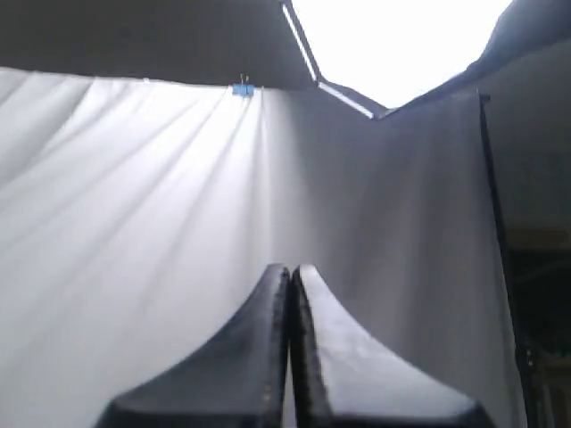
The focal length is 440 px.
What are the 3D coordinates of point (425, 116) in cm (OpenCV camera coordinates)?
(33.5, -18.8, 105.1)

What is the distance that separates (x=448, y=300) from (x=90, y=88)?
91.5cm

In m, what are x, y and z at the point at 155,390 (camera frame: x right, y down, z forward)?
(-0.017, 0.026, 0.058)

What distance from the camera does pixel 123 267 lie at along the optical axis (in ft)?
2.863

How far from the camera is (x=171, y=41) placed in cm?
194.3

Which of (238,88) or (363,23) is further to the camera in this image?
(238,88)

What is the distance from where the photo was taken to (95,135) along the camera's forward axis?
3.233 ft

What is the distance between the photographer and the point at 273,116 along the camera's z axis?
1.064 metres

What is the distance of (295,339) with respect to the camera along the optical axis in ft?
0.323

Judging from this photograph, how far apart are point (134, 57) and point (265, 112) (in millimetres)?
1257

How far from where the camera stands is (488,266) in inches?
33.27

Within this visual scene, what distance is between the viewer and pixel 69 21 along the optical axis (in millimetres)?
1887

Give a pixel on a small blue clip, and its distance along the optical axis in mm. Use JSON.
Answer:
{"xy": [243, 88], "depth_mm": 1093}

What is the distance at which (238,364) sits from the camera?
68 mm

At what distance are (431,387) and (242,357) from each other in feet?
0.094

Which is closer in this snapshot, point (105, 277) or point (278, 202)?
point (105, 277)

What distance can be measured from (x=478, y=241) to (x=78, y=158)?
0.843 m

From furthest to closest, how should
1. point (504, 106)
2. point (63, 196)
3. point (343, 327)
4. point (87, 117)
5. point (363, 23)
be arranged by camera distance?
1. point (504, 106)
2. point (87, 117)
3. point (63, 196)
4. point (363, 23)
5. point (343, 327)
